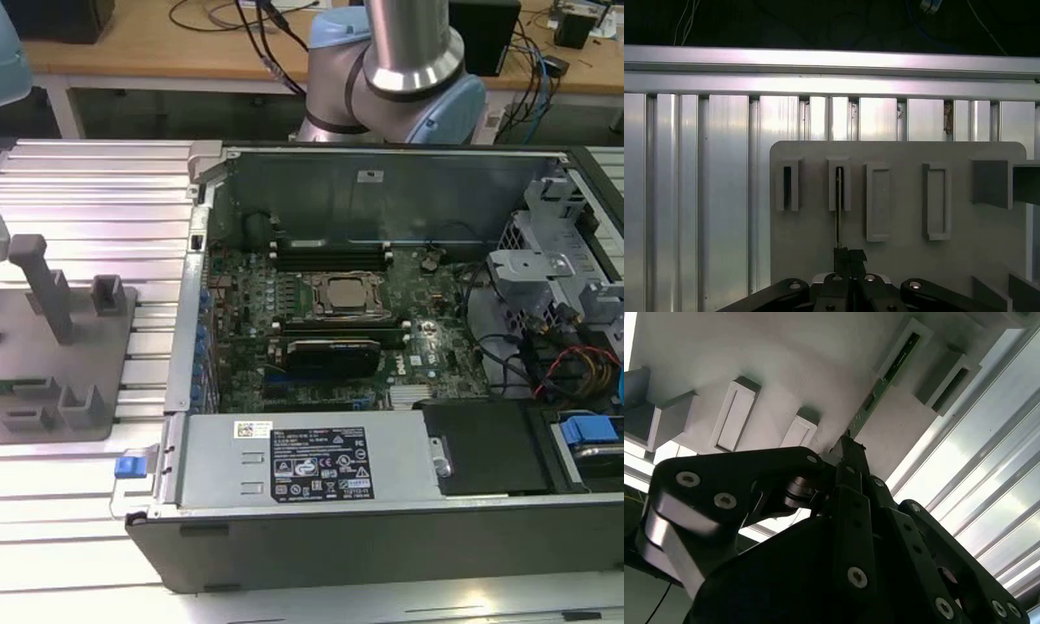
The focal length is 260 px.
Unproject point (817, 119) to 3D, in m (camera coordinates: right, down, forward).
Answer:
(-0.011, -0.033, 0.208)

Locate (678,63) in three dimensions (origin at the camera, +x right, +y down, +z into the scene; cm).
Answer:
(-11.9, -7.6, 19.9)

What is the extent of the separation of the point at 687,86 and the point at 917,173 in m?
0.19

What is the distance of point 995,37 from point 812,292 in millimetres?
1326

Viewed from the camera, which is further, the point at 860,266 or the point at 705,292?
the point at 705,292

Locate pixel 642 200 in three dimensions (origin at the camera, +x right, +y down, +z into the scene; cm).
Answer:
(-14.8, 3.2, 20.0)

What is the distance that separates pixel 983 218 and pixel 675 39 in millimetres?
1202

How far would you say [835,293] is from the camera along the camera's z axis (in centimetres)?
9.9

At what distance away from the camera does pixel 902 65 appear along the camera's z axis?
20.9cm

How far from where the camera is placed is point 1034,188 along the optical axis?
7.34 inches

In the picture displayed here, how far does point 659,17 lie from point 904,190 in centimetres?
123.2

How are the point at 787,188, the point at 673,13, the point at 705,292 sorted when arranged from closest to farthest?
1. the point at 787,188
2. the point at 705,292
3. the point at 673,13

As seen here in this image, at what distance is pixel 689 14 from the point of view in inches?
39.45

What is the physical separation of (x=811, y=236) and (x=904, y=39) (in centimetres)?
105.3

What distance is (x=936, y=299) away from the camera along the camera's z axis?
0.10 meters

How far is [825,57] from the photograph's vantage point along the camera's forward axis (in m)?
0.21

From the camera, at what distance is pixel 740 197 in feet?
0.67

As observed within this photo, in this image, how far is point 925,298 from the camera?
102 millimetres

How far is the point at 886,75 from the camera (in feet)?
0.69

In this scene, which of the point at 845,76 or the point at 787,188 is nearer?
the point at 787,188

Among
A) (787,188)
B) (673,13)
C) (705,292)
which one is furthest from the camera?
(673,13)

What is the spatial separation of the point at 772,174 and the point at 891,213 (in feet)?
0.32
